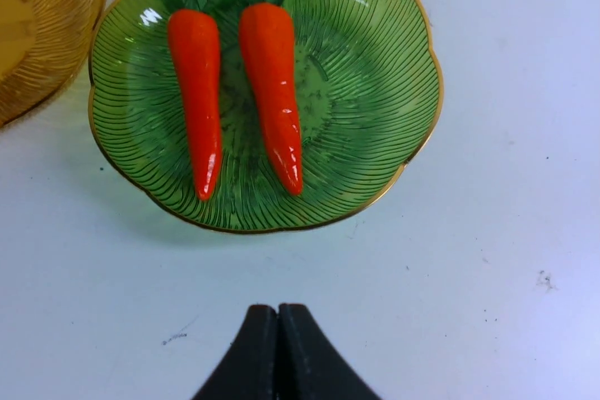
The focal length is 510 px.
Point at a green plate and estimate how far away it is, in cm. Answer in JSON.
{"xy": [367, 112], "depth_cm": 38.6}
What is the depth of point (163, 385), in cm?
33.5
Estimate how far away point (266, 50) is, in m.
0.365
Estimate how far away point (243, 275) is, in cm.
35.6
